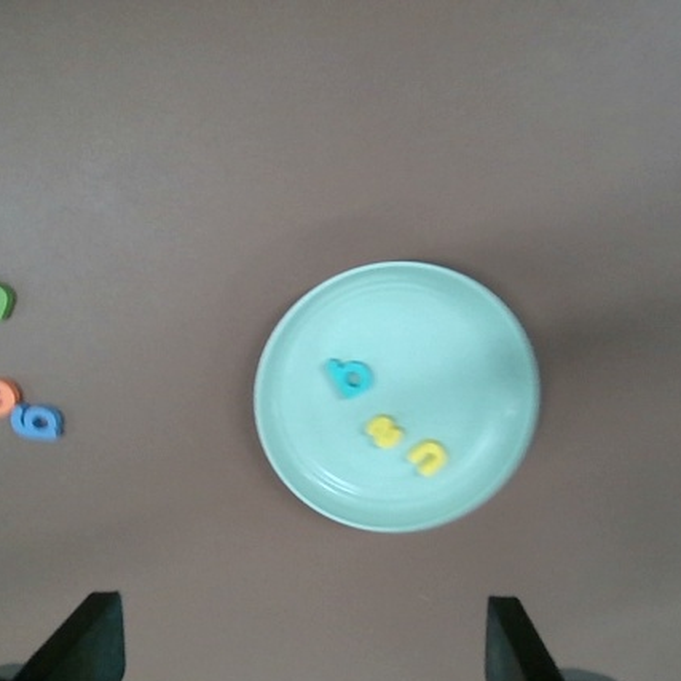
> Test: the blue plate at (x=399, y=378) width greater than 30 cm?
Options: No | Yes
No
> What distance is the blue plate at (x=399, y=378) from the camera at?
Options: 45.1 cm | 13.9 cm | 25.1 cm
45.1 cm
